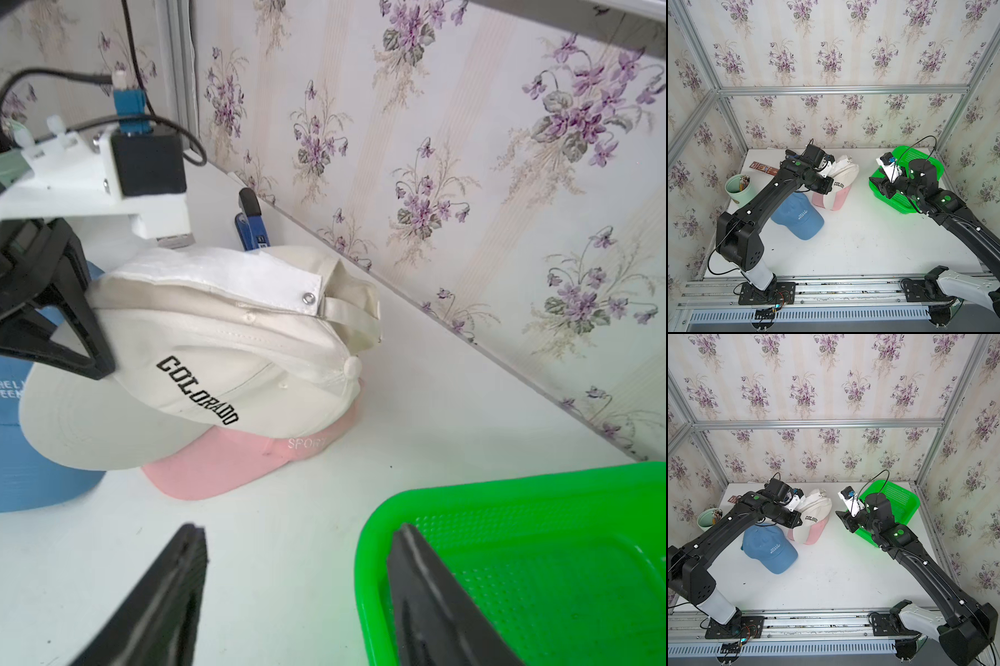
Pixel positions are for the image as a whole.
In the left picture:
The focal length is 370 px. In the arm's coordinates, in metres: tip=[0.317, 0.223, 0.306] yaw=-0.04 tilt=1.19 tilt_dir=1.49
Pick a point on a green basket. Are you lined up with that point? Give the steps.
Green basket: at (532, 490)
Going straight down, the gripper lands at: (253, 642)
Gap right in the picture ≈ 0.233 m
Gap up in the picture ≈ 0.095 m
Picture right, in the arm's axes = (cos(yaw), sin(yaw)) = (cos(-0.04), sin(-0.04)) = (0.999, -0.040)
Picture up, in the arm's axes = (-sin(yaw), cos(yaw)) = (0.040, 0.999)
Move = gap right × picture right + gap up × picture up = 0.233 × (0.999, -0.040) + 0.095 × (0.040, 0.999) = (0.237, 0.086) m
New position = tip + move = (0.317, 0.223) + (0.237, 0.086) = (0.554, 0.309) m
Length of the move = √(0.237² + 0.086²) = 0.252 m
Lined up (within 0.02 m)? 0.252 ≥ 0.02, so no
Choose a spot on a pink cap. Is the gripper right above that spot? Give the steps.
Pink cap: at (215, 474)
Going straight down, the gripper lands at: (253, 642)
Gap right in the picture ≈ -0.048 m
Gap up in the picture ≈ 0.125 m
Picture right, in the arm's axes = (cos(yaw), sin(yaw)) = (cos(-0.04), sin(-0.04)) = (0.999, -0.040)
Picture up, in the arm's axes = (-sin(yaw), cos(yaw)) = (0.040, 0.999)
Move = gap right × picture right + gap up × picture up = -0.048 × (0.999, -0.040) + 0.125 × (0.040, 0.999) = (-0.043, 0.127) m
New position = tip + move = (0.317, 0.223) + (-0.043, 0.127) = (0.274, 0.350) m
Length of the move = √((-0.043)² + 0.127²) = 0.134 m
Lined up (within 0.02 m)? 0.134 ≥ 0.02, so no
